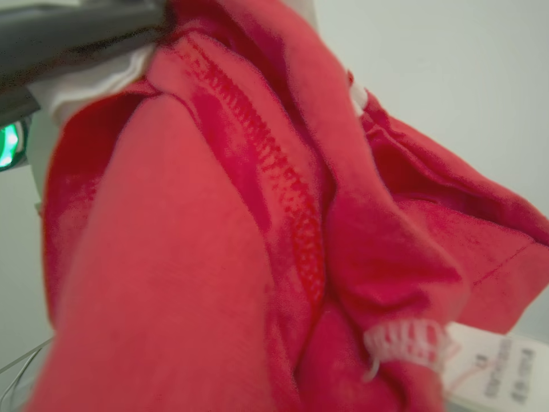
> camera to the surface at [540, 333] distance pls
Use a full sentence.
The z-distance from the camera to the surface at [540, 333] is 19.9 in.
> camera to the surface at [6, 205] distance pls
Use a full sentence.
The z-distance from the camera to the surface at [6, 205] is 21.6 in.
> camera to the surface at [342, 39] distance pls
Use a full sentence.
The z-distance from the camera to the surface at [342, 39] is 22.3 in.
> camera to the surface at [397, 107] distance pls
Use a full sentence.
The z-distance from the camera to the surface at [397, 107] is 21.4 in.
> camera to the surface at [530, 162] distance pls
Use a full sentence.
The z-distance from the camera to the surface at [530, 162] is 17.2 in.
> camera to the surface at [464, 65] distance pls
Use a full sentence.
The z-distance from the camera to the surface at [464, 65] is 17.9 in.
